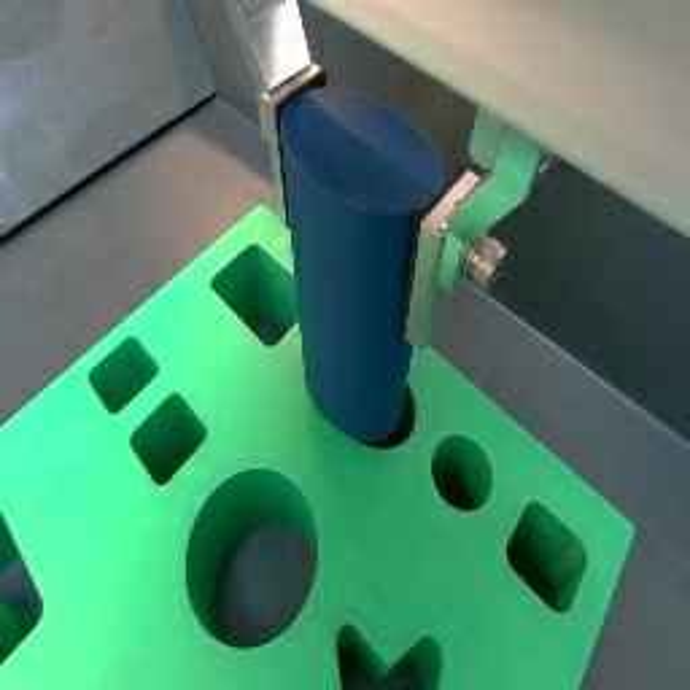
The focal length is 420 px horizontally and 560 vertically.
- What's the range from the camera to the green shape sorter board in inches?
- 6.6 inches
